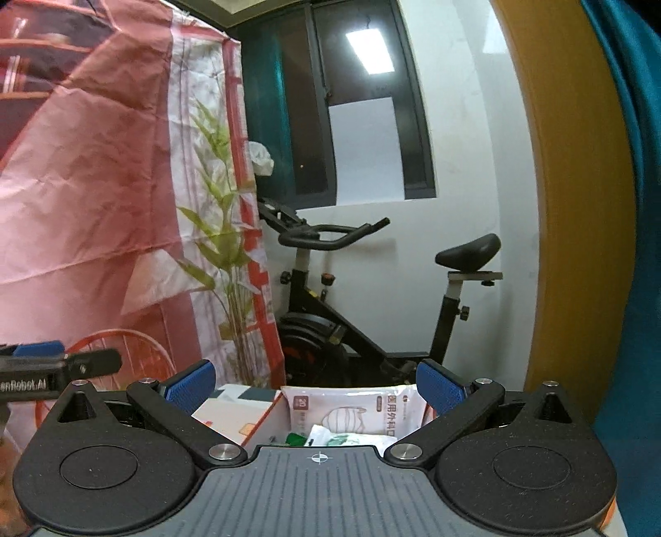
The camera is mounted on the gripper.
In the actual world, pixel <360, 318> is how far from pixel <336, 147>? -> About 84.1cm.
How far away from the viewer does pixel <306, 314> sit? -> About 120.3cm.
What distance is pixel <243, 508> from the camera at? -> About 4.4cm.
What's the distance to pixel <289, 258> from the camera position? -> About 139.0cm.
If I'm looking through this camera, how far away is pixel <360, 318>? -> About 141.8cm.
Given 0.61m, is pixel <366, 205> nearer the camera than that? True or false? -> False.
